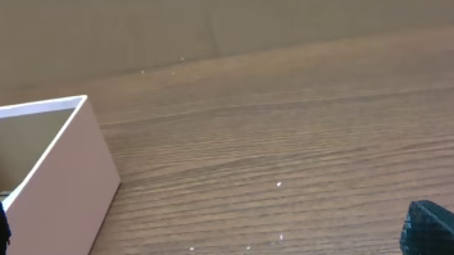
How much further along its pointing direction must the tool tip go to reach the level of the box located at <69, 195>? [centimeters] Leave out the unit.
18.3
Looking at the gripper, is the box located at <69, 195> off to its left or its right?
left
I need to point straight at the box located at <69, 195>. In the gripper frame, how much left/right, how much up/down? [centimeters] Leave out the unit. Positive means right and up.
-10.2, -15.2
